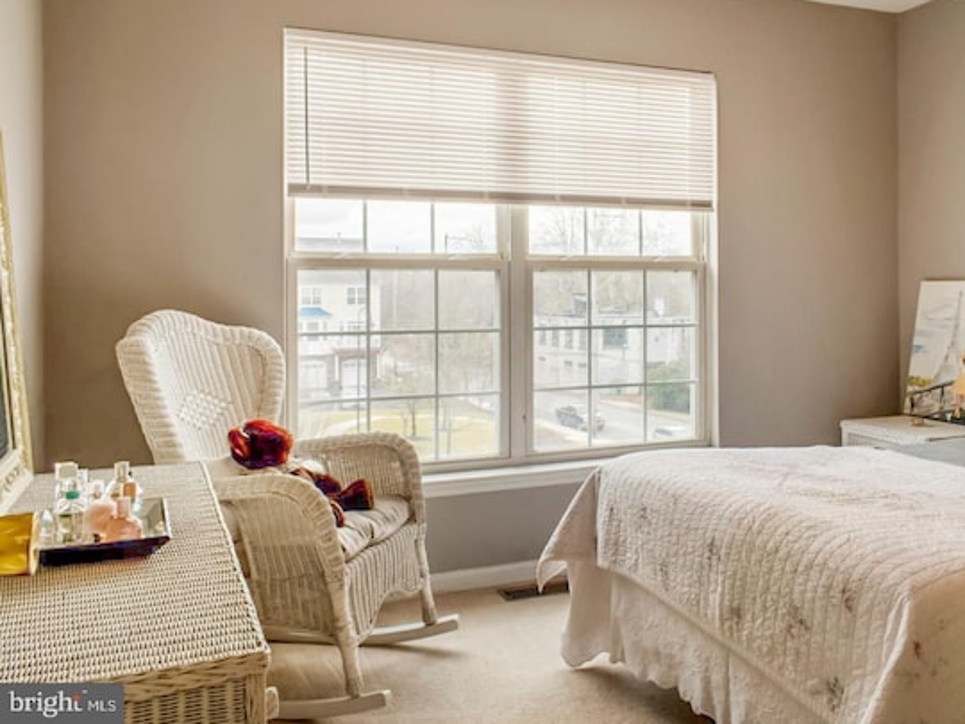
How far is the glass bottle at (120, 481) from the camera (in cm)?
168.6
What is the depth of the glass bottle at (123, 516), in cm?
146.5
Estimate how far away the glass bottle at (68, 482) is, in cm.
173.5
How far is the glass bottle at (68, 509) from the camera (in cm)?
151.6
